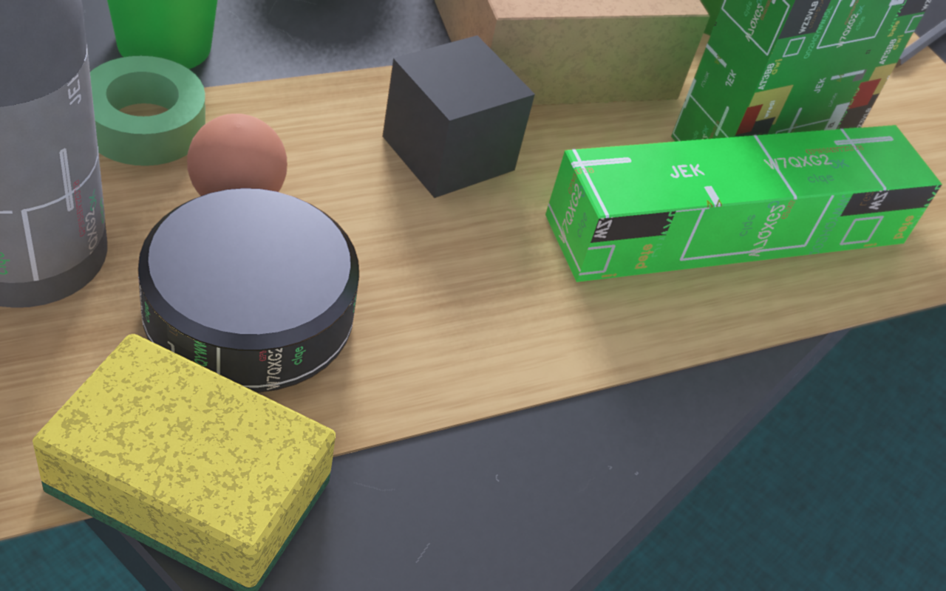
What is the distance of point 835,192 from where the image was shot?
0.513 m

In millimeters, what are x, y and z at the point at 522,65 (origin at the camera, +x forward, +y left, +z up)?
(562, -25, 115)

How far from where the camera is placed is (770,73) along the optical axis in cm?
51.7

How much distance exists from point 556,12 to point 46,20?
25.9 cm

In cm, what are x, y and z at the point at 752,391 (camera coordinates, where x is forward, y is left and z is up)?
(48.3, -12.0, -4.1)

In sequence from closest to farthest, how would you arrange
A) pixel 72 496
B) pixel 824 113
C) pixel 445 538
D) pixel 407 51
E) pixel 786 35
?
pixel 72 496 < pixel 445 538 < pixel 786 35 < pixel 824 113 < pixel 407 51

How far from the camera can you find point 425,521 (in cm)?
41.4

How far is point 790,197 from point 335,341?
217 mm

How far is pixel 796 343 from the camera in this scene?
0.506m

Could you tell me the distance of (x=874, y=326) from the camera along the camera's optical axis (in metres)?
1.797

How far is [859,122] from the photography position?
58.6 centimetres

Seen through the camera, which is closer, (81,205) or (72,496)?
(72,496)

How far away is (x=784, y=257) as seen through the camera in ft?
1.769

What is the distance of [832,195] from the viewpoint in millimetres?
512

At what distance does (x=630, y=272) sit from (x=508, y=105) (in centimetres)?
9.4

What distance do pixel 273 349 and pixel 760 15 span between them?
10.49 inches

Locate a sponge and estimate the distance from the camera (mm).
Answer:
[186, 462], 375 mm
